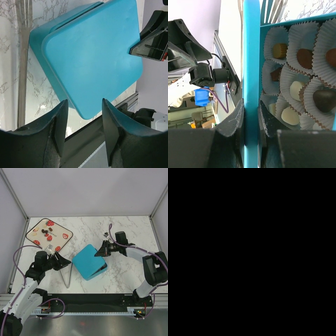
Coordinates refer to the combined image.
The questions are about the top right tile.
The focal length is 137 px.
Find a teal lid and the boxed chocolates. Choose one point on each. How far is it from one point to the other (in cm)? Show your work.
Teal lid: at (251, 52), depth ≈ 10.7 cm
Boxed chocolates: at (325, 100), depth ≈ 18.0 cm
Gap in the image plane ≈ 10.7 cm
Depth gap = 18.0 - 10.7 = 7.3 cm
Distance = √(gap in the image plane² + depth gap²) = √(10.7² + 7.3²) = 13.0 cm
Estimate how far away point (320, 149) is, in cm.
3.1
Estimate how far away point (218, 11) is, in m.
0.68
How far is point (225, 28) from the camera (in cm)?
57.8
